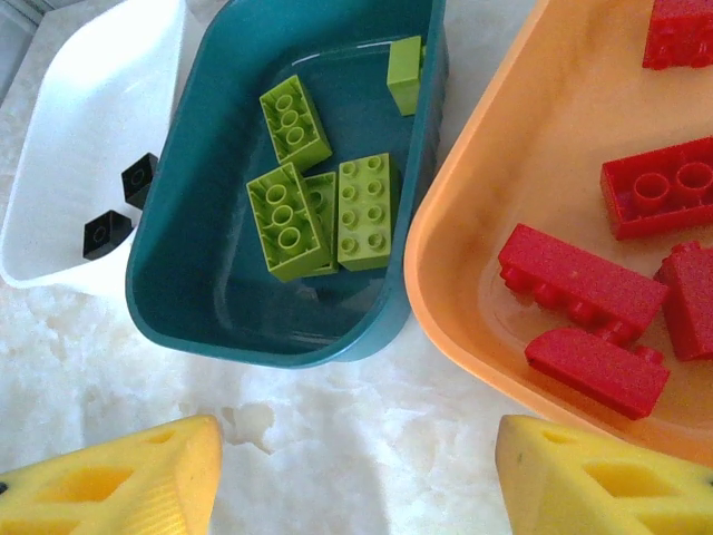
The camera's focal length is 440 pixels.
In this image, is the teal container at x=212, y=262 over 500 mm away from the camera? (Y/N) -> N.
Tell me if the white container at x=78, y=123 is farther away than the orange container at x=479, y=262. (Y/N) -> Y.
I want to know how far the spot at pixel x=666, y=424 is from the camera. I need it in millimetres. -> 177 mm.
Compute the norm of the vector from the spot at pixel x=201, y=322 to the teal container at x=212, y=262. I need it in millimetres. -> 44 mm.
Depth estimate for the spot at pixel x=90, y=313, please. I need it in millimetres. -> 357 mm.
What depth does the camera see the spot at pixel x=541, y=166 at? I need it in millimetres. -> 231 mm.
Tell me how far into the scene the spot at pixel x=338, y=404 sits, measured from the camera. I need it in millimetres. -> 244 mm.
